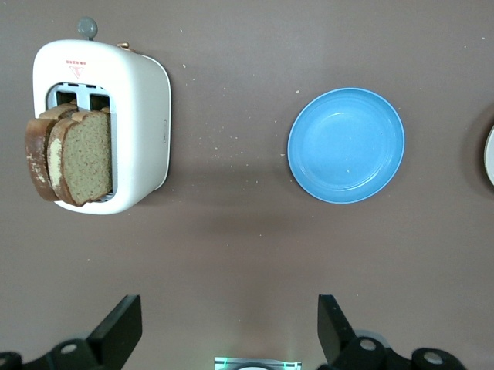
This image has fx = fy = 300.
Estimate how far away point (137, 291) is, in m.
0.62
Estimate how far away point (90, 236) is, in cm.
59.2
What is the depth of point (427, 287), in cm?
60.1
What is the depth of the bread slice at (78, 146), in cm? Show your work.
Physical size: about 10.9 cm
Opposite edges: (77, 112), (81, 205)
Apparent size = sqrt((81 - 77)^2 + (205 - 112)^2) = 93 px
Depth = focal length * physical size / apparent size = 300 * 10.9 / 93 = 35.2 cm
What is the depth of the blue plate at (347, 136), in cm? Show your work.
Physical size: about 19.7 cm
Opposite edges: (288, 145), (404, 145)
Apparent size = 404 - 288 = 116 px
Depth = focal length * physical size / apparent size = 300 * 19.7 / 116 = 50.9 cm
